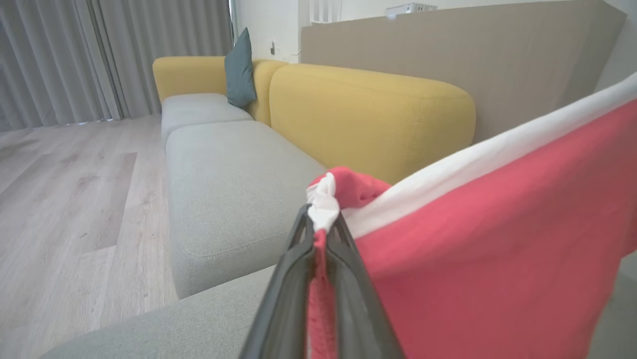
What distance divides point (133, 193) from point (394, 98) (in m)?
1.51

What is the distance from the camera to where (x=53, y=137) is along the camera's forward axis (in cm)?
223.5

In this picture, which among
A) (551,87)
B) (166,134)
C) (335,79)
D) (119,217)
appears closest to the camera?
(551,87)

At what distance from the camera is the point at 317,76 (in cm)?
105.9

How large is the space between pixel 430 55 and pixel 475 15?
0.582ft

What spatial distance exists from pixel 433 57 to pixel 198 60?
7.519 feet

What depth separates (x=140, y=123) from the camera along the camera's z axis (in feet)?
8.90

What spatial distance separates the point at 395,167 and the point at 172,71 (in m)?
2.48

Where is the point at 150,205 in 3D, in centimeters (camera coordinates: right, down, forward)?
(-90.9, 8.3, 129.6)

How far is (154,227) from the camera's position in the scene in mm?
1144

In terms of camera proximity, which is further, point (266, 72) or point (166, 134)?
point (266, 72)

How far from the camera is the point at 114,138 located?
2.23 metres

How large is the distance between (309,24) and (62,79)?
2.83 meters

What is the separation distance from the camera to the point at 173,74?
2275 mm

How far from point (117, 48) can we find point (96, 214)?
2.46 meters

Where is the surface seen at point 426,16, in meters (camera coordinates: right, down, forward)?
(0.384, -0.622, 0.846)

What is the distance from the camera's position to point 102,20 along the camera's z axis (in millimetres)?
2440

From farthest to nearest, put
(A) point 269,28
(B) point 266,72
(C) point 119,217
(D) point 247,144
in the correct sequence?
(A) point 269,28, (B) point 266,72, (C) point 119,217, (D) point 247,144

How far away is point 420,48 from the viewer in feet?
2.92

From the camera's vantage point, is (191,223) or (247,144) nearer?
(191,223)

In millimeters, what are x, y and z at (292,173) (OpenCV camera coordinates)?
(-90, -58, 849)

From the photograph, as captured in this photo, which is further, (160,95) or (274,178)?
(160,95)

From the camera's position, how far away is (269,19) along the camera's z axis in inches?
79.41
